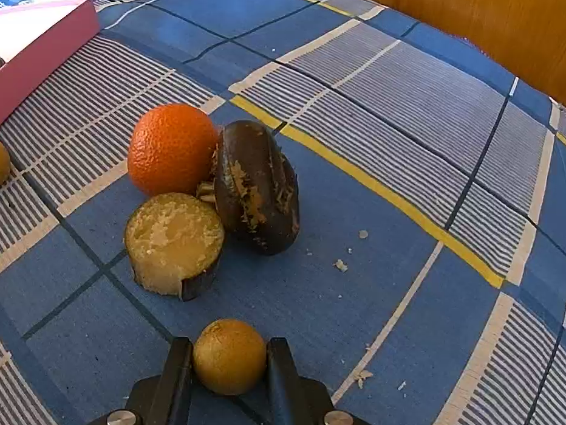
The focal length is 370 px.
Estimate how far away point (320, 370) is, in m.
0.12
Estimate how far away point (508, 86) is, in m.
0.20
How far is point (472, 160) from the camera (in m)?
0.17
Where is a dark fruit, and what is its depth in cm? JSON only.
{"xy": [256, 187], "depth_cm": 11.5}
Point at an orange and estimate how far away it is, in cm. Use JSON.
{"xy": [173, 149], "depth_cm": 13.3}
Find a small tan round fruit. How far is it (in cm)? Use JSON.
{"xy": [229, 363], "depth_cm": 10.6}
